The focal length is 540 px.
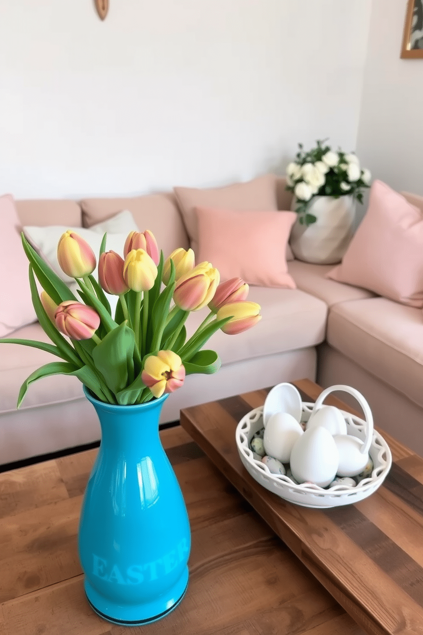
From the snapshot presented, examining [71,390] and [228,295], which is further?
[71,390]

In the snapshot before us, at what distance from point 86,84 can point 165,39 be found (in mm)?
409

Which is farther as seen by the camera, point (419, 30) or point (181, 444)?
point (419, 30)

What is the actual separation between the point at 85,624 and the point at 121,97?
209 centimetres

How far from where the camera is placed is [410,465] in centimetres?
117

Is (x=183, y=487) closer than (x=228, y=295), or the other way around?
(x=228, y=295)

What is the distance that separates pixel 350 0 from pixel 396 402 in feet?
6.70

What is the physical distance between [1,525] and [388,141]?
8.31 feet

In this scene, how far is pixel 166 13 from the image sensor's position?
232 centimetres

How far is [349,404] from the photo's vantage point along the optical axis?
1987mm

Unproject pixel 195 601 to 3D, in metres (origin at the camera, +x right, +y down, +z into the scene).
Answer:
(-0.03, 0.48, 0.91)

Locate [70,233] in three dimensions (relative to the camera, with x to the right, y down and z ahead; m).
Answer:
(-0.17, -0.10, 0.66)

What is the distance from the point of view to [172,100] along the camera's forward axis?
2457 mm

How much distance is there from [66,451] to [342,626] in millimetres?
1265

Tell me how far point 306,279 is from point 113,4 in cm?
139

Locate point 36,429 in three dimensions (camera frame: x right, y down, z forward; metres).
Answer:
(-0.57, 0.37, 1.75)

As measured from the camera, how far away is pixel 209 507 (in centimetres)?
111

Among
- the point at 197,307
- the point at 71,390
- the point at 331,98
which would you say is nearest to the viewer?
the point at 197,307

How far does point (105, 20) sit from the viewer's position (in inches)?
87.4

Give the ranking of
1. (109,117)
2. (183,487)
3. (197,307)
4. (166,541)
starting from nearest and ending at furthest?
(197,307)
(166,541)
(183,487)
(109,117)

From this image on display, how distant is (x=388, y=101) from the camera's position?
8.96ft

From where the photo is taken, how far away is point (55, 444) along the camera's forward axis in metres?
1.81

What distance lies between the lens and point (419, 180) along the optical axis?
2.63 metres
